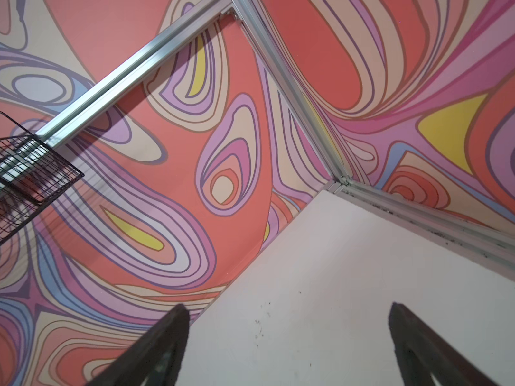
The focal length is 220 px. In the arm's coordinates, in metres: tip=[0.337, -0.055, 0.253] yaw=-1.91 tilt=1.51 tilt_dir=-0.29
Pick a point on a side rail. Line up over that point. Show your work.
Side rail: pixel (458, 230)
Where the gripper would land: below the picture
Offset right in the picture ≈ 0.150 m
Offset up in the picture ≈ 0.213 m
Picture right, in the arm's axes = (cos(yaw), sin(yaw)) = (cos(-1.91), sin(-1.91)) = (-0.333, -0.943)
Picture up, in the arm's axes = (-sin(yaw), cos(yaw)) = (0.943, -0.333)
Move = offset right × picture right + offset up × picture up = 0.150 × (-0.333, -0.943) + 0.213 × (0.943, -0.333) = (0.151, -0.212) m
Target = tip + move = (0.337, -0.055) + (0.151, -0.212) = (0.488, -0.267) m
Length of the move = √(0.151² + (-0.212)²) = 0.260 m
Lined up before moving (within 0.02 m)? 0.260 ≥ 0.02, so no
